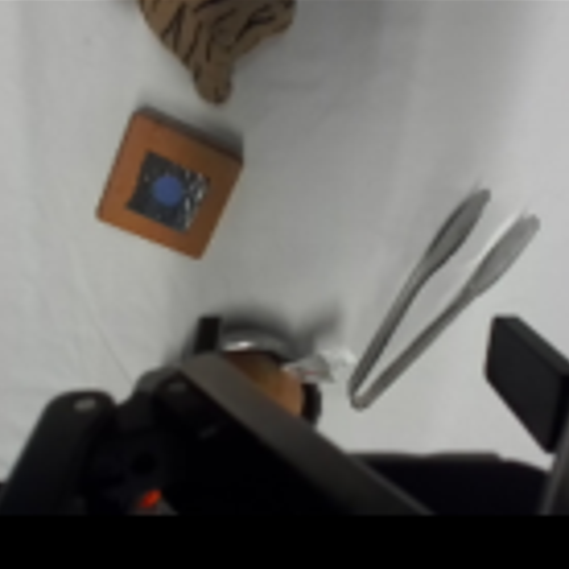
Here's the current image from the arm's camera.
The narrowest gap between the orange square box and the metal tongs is 19 centimeters.
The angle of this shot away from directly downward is 25 degrees.
